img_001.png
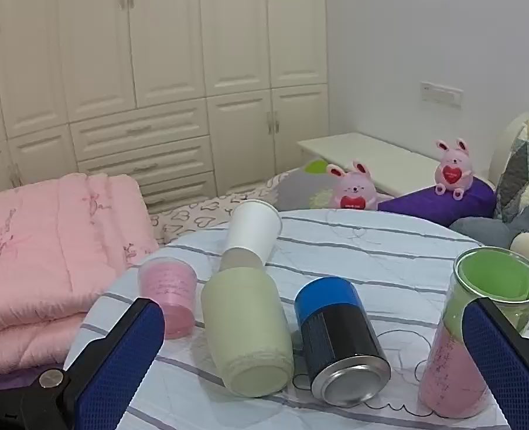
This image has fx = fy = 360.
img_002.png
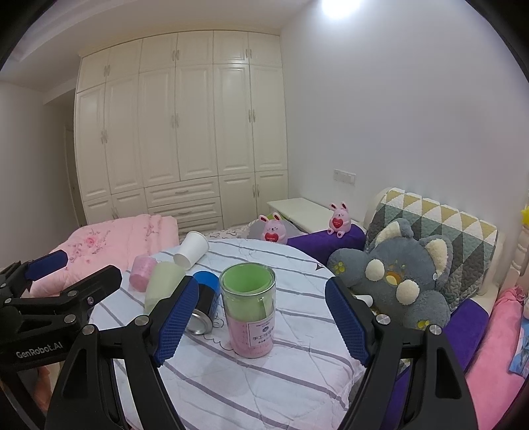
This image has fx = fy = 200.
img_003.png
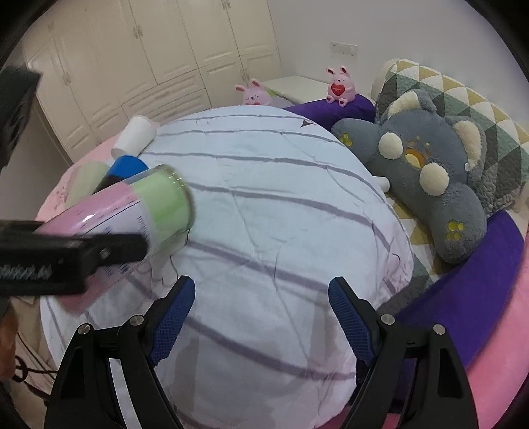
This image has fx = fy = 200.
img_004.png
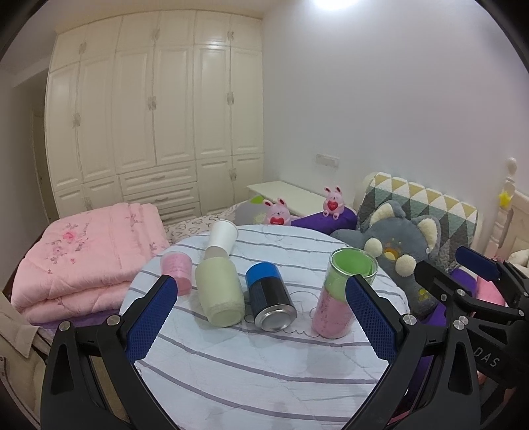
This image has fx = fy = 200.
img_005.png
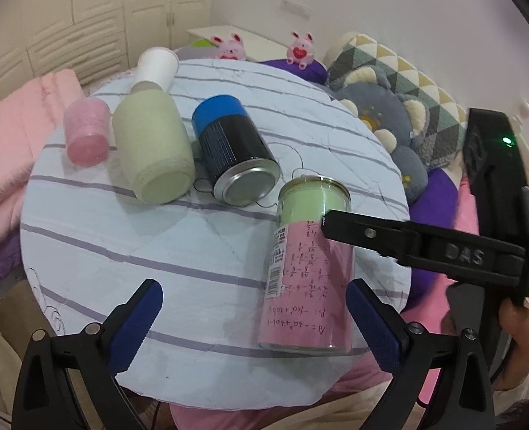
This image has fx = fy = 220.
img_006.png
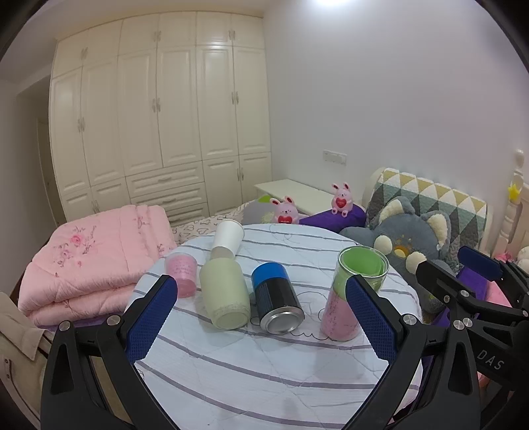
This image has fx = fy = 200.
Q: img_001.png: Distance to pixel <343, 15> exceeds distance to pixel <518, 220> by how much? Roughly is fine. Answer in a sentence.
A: Pixel <343, 15> is 106 centimeters farther back.
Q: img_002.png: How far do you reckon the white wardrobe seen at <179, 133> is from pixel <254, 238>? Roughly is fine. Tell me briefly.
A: roughly 133 centimeters
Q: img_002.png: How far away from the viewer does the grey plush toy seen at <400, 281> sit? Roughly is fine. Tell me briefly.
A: Estimated at 61 centimeters.
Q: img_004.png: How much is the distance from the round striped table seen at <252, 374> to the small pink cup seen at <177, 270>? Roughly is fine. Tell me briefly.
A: Straight line: 23 centimeters.
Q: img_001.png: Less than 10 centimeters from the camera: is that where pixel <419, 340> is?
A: No
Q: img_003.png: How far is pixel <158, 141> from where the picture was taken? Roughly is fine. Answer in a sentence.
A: It's about 35 centimeters away.
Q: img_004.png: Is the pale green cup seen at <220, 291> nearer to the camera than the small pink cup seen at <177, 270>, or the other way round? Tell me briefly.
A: the pale green cup
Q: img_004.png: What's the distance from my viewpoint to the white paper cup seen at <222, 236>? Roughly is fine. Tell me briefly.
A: Around 45 centimeters.
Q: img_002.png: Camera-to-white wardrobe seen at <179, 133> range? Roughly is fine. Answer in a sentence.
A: I'd estimate 177 centimeters.
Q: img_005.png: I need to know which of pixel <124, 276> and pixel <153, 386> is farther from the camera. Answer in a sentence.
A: Pixel <124, 276> is more distant.
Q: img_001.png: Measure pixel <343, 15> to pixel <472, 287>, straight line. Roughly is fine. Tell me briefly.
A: 205 centimeters
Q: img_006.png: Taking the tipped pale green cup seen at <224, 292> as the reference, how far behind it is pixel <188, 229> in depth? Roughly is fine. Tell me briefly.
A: By about 124 centimeters.
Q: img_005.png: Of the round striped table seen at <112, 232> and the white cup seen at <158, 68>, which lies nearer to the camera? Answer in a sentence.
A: The round striped table is nearer the lens.
